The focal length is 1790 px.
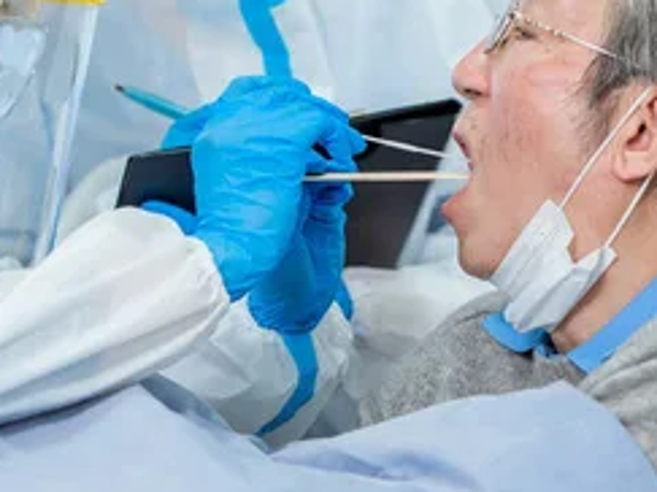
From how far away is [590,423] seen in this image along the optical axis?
49.0 inches

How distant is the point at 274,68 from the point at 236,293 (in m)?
0.62

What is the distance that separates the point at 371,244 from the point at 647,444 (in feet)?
2.41

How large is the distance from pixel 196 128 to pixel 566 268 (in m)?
0.41

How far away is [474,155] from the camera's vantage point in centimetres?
152

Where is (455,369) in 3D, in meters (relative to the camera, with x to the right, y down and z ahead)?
(0.11, 0.11, 1.59)

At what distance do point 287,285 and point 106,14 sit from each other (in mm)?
564

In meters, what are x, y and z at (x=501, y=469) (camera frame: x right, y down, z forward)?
(0.12, 0.15, 1.22)

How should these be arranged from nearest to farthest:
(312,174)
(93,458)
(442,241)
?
(93,458)
(312,174)
(442,241)

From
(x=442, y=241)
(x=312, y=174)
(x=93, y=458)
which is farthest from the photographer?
(x=442, y=241)

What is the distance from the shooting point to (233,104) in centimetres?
158

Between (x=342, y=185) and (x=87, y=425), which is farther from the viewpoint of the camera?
(x=342, y=185)

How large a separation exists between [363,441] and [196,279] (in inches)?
7.2

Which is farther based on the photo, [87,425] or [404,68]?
[404,68]

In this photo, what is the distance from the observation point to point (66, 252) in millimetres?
1316

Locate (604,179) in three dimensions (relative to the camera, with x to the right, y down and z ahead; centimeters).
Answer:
(22, -5, 144)

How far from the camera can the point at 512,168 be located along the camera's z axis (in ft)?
4.85

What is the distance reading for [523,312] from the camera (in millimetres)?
1484

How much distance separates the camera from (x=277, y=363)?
1745 millimetres

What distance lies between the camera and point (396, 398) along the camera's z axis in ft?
5.41

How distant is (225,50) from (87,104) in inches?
6.9

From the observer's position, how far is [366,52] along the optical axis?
2.12 m

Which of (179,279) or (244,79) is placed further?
(244,79)
